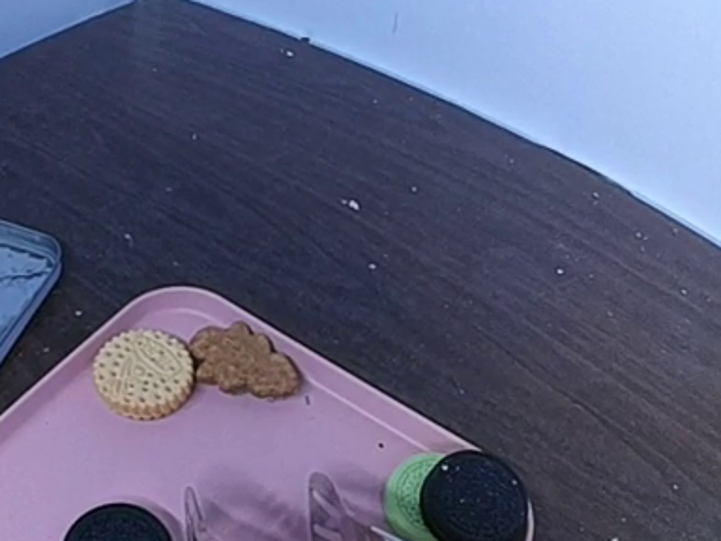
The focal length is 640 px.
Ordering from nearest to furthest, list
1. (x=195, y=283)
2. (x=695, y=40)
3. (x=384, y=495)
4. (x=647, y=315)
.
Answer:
(x=384, y=495)
(x=195, y=283)
(x=647, y=315)
(x=695, y=40)

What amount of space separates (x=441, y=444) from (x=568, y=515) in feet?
0.234

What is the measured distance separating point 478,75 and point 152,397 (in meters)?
0.396

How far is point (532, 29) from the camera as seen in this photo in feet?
1.566

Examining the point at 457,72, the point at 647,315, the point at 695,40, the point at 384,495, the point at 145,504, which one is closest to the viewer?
the point at 145,504

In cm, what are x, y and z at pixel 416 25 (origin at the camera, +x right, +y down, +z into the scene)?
(5.2, -21.6, 53.3)

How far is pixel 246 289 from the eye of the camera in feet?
1.115

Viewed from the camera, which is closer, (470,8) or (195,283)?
(195,283)

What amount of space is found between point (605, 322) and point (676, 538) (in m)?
0.140

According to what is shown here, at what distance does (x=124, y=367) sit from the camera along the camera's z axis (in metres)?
0.275

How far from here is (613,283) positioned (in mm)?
396

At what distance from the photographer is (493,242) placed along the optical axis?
0.402 meters

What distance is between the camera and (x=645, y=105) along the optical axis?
0.457 metres

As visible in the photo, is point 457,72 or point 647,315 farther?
point 457,72

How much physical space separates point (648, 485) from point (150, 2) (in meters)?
0.620

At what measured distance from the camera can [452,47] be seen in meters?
0.528

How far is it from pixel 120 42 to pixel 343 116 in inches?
8.97

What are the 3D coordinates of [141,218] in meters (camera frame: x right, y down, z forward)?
(-0.131, -0.032, 0.367)

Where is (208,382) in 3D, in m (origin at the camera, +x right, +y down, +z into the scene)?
(-0.070, 0.052, 0.285)

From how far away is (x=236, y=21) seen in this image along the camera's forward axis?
0.586 meters

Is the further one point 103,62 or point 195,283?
point 103,62

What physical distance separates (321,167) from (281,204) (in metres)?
0.051

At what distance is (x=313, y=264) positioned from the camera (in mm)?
361
